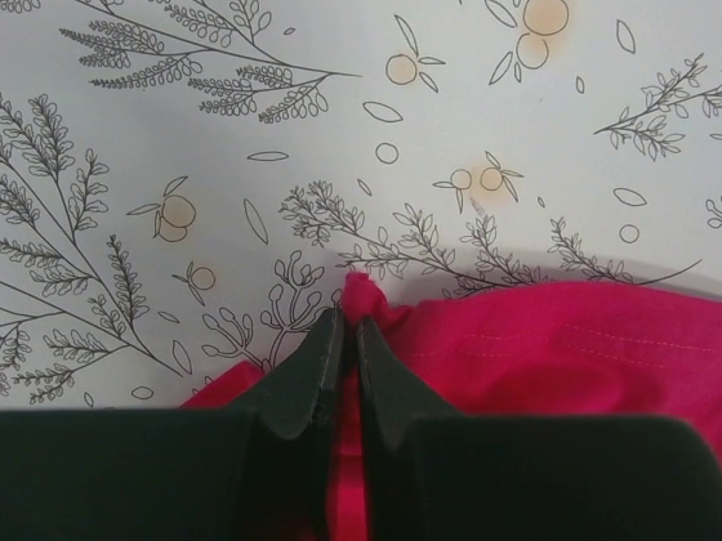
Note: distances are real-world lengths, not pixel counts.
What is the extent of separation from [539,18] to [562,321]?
0.087m

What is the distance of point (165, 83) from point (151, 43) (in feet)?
0.034

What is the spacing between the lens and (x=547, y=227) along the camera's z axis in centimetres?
15.1

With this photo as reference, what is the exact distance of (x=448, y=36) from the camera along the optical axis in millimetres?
134

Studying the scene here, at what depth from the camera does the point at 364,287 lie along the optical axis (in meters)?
0.149

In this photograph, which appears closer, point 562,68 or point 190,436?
point 190,436

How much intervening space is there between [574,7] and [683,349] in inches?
4.32

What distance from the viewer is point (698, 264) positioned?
0.159 m

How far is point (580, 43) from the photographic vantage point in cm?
13.8

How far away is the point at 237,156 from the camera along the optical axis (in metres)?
0.137

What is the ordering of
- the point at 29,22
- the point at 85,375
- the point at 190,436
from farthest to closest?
the point at 85,375, the point at 29,22, the point at 190,436

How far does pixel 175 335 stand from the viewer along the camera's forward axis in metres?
0.149

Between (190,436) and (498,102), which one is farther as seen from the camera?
(498,102)

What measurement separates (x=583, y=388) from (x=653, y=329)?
0.094 feet

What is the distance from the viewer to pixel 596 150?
14.6 centimetres

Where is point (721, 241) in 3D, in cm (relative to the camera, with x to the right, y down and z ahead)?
(11.2, -0.9, 15.8)

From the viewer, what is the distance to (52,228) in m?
0.138

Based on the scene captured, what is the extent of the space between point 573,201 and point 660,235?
3.1 cm

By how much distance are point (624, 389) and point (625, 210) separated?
5.8 cm

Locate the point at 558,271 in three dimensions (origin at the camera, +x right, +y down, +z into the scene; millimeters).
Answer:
(60, 0, 155)

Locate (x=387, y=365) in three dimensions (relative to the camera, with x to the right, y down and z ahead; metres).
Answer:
(0.005, 0.019, 0.100)

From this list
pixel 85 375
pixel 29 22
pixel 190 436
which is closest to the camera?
pixel 190 436

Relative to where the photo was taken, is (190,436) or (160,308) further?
(160,308)
